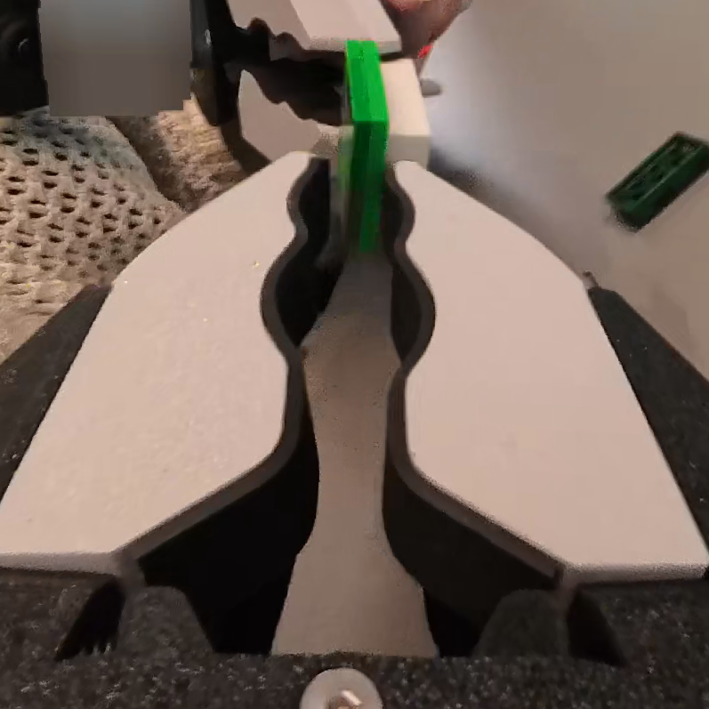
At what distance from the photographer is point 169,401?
8.0cm

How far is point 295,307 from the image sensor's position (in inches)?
4.07

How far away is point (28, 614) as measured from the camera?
6.4 centimetres

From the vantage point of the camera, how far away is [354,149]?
12.7 centimetres

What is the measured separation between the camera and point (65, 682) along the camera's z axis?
56 millimetres

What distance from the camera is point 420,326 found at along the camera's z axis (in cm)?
9.1

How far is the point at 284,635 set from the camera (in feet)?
0.75
